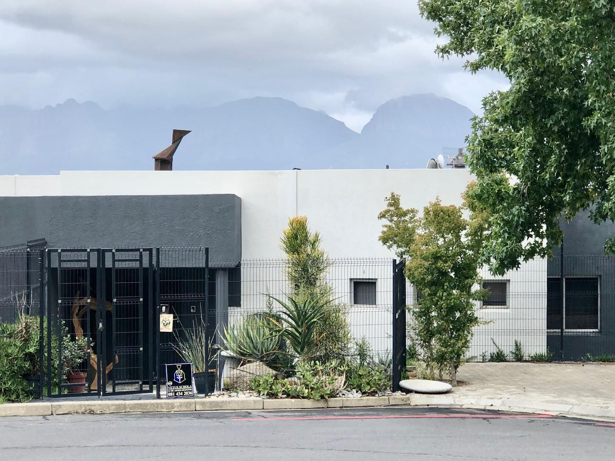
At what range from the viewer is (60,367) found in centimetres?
1220

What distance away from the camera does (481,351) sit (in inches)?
714

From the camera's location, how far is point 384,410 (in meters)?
12.2

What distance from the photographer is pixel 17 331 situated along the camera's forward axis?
41.3 ft

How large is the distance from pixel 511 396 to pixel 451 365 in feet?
5.19

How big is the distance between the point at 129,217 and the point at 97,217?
2.31 ft

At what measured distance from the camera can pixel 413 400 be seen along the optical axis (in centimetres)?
1281

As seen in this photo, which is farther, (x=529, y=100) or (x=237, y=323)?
(x=237, y=323)

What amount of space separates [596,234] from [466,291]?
6.47 metres

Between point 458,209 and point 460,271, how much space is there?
1215 millimetres

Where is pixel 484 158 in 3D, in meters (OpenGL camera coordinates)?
(3.21, 1.30, -12.99)

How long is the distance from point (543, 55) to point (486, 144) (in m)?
2.46

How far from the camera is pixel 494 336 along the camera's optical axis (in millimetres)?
18109

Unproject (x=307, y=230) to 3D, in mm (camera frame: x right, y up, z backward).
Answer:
(-10, 5, -16781)

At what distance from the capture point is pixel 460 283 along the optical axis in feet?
46.0

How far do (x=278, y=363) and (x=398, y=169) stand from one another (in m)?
6.84

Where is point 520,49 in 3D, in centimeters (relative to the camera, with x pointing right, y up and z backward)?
(322, 274, -1087)

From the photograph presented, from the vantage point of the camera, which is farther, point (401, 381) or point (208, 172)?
point (208, 172)

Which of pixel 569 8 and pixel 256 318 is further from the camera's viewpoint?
pixel 256 318

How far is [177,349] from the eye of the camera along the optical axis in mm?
13820

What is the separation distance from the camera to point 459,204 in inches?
717

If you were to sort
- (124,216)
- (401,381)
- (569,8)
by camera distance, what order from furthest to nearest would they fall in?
(124,216)
(401,381)
(569,8)

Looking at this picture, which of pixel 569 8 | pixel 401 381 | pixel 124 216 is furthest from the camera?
pixel 124 216
